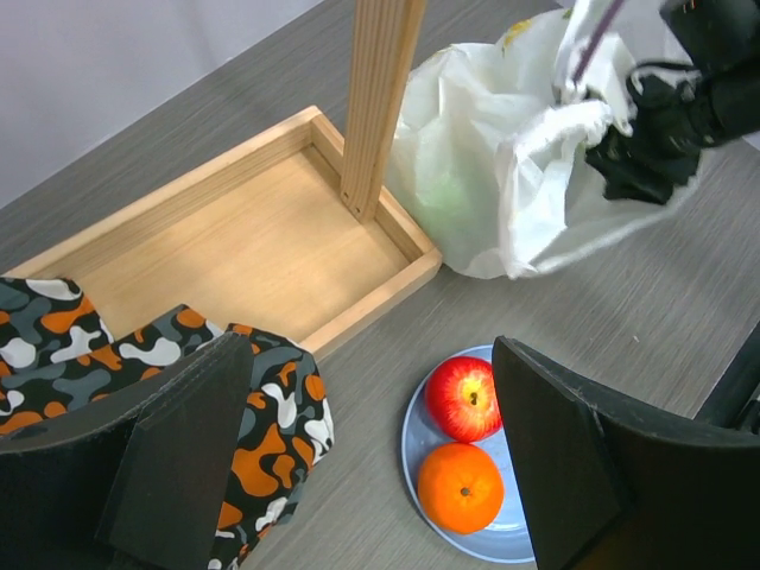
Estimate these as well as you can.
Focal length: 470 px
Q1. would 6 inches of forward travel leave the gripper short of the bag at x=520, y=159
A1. yep

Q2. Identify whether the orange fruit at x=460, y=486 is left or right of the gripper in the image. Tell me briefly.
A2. Right!

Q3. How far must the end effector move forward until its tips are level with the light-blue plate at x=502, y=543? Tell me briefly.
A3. Estimated 0.4 inches.

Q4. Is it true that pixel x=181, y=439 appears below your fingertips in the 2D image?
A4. Yep.

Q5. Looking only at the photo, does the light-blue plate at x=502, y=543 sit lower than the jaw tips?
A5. Yep.

